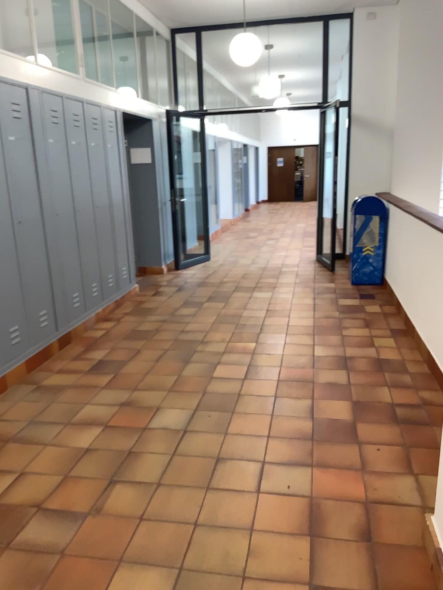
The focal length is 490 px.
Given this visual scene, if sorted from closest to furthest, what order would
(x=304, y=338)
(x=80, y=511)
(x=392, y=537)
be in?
(x=392, y=537)
(x=80, y=511)
(x=304, y=338)

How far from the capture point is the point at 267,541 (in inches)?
80.1

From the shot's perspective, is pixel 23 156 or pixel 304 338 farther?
pixel 304 338

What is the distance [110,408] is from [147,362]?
79cm

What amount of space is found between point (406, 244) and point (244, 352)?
76.5 inches

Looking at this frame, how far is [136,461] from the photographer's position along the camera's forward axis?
2.62 metres

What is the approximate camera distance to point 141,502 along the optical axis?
2293 mm

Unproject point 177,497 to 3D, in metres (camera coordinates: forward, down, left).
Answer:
(2.32, 0.98, 0.20)

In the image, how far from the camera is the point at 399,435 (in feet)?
9.15

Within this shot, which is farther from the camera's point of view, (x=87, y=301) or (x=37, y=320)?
(x=87, y=301)

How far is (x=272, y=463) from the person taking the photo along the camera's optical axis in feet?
8.44

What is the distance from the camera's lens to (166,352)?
4.14m

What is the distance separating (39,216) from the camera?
3939 mm

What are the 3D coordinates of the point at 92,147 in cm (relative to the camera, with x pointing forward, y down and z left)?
(480, -137, 125)

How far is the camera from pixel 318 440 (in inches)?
109

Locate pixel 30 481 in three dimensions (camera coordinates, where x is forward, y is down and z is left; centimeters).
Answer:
(247, 97, 95)

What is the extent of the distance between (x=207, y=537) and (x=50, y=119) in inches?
135

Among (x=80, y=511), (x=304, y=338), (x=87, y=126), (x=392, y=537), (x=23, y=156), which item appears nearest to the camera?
(x=392, y=537)

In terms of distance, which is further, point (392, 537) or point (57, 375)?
point (57, 375)

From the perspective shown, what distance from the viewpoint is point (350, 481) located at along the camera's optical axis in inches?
94.3

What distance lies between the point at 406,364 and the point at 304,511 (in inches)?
75.7

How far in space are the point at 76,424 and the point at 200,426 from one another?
766mm

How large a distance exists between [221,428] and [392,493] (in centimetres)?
102
